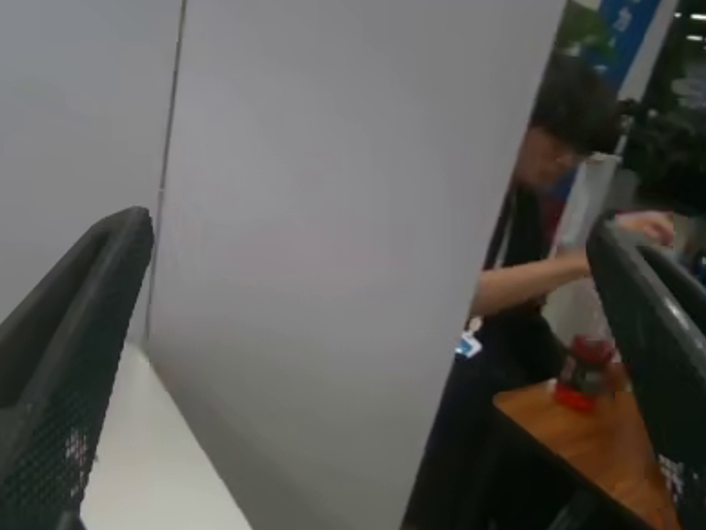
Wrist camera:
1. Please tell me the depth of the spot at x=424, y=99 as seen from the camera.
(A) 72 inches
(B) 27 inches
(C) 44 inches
(B)
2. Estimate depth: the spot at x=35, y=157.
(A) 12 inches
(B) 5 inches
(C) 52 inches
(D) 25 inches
(D)
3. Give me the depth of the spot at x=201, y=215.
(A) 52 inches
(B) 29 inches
(B)
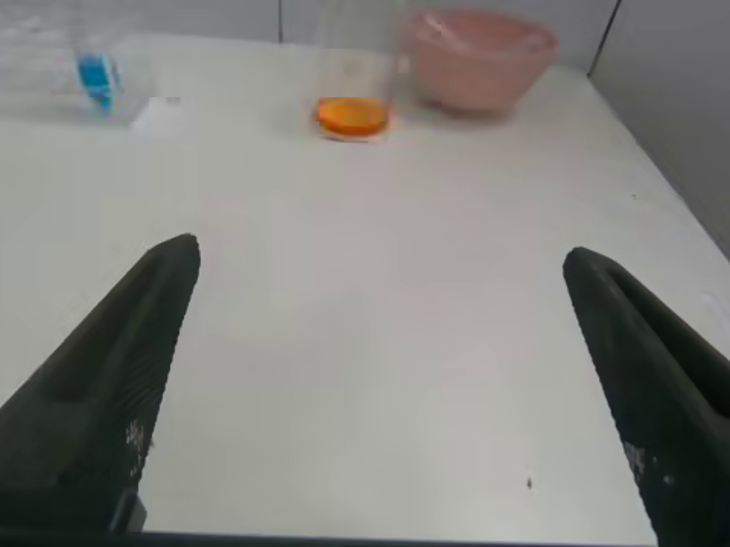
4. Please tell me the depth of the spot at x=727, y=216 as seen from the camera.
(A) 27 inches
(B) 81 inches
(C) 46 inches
(A)
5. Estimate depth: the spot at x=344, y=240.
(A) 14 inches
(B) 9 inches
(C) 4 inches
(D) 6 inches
(A)
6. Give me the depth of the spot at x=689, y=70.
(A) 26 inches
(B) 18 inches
(A)
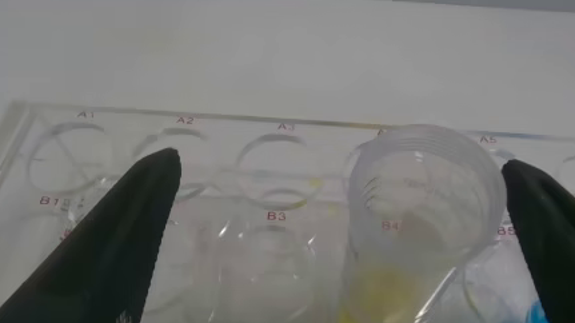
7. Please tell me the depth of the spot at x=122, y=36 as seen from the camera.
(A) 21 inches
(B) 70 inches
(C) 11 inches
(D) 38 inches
(C)
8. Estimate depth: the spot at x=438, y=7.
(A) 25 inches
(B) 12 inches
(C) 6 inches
(B)
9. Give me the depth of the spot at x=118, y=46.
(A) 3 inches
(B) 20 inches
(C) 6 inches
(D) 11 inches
(D)
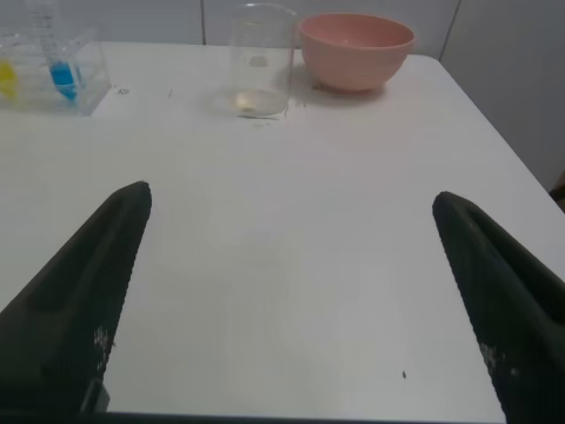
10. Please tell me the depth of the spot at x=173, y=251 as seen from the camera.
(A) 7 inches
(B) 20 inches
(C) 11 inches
(C)
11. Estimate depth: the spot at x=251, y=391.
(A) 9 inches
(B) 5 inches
(A)
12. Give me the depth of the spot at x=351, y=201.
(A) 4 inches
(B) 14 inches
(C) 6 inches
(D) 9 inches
(B)
